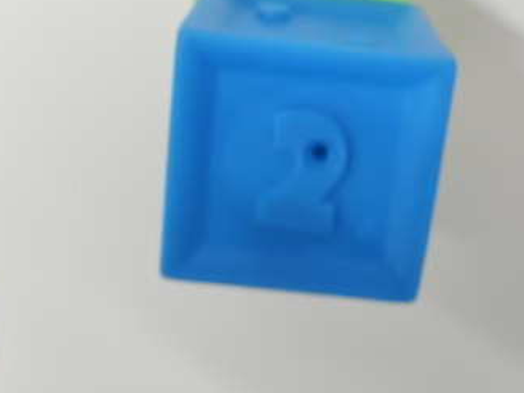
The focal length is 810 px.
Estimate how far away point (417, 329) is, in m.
0.28
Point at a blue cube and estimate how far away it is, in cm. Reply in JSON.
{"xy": [313, 95], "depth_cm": 15.7}
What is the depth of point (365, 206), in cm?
16.3
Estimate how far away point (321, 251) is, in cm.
16.4
